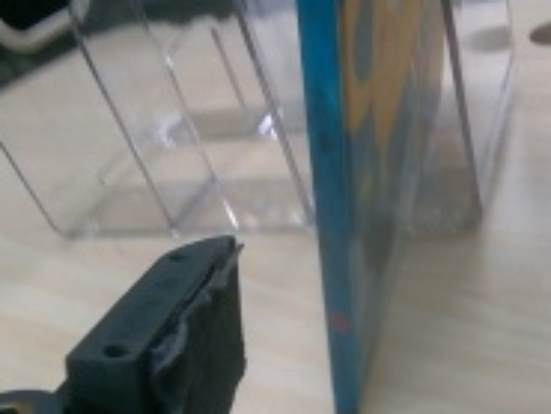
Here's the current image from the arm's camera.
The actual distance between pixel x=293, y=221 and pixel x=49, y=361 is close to 12 centimeters.
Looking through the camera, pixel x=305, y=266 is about 29 centimeters away.
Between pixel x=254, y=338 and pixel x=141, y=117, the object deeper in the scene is pixel x=141, y=117.
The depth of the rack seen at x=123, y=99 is 34 centimeters.
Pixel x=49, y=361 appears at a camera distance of 30 centimeters.
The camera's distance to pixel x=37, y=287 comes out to 35 centimeters.
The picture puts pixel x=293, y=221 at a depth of 32 centimeters.
